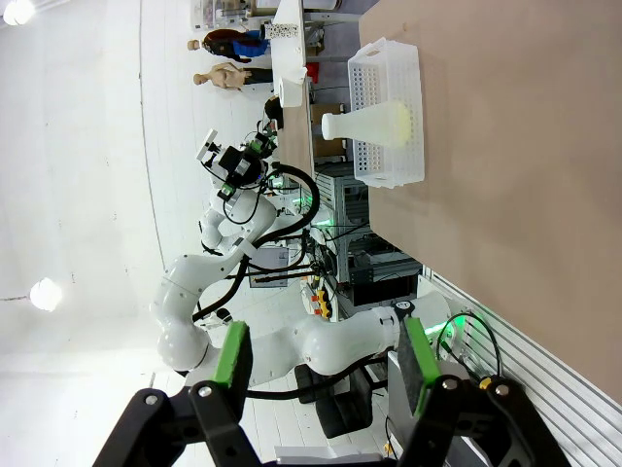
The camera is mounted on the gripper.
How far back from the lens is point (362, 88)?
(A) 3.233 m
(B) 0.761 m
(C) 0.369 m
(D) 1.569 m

B

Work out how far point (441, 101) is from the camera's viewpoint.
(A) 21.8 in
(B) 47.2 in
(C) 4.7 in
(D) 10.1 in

A

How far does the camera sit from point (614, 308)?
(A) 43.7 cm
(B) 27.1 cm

B

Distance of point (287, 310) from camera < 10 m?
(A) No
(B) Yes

B

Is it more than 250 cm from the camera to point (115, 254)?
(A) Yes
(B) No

A

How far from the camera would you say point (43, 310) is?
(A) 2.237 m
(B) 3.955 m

B

